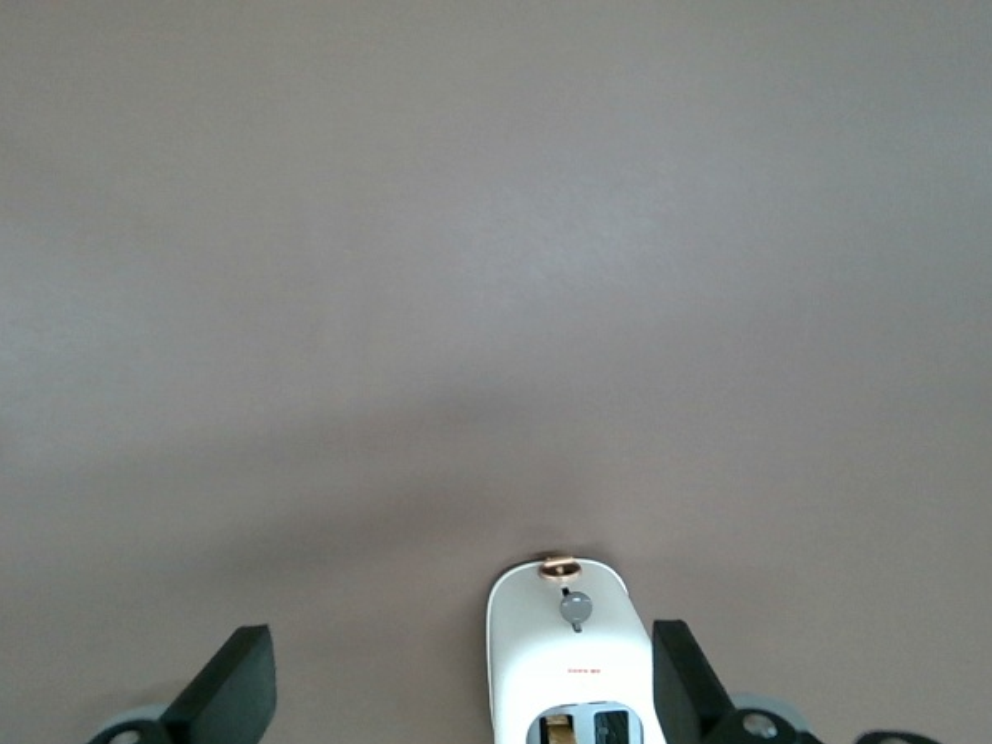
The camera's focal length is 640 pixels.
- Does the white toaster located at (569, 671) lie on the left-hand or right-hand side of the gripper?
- right
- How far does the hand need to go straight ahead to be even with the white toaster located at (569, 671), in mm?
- roughly 303 mm
